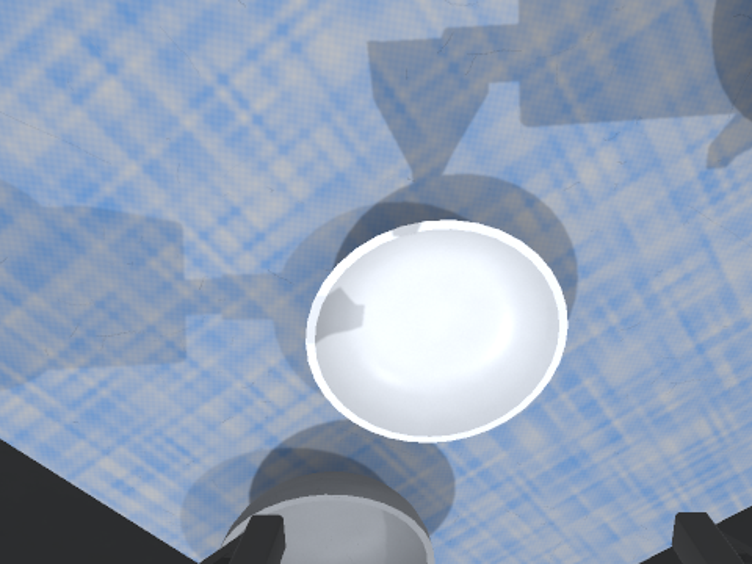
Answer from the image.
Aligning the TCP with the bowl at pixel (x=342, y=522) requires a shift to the left.
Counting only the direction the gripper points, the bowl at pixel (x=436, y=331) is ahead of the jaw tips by 10 cm.
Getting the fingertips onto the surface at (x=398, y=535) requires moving 2 cm left, 10 cm down and 11 cm forward.
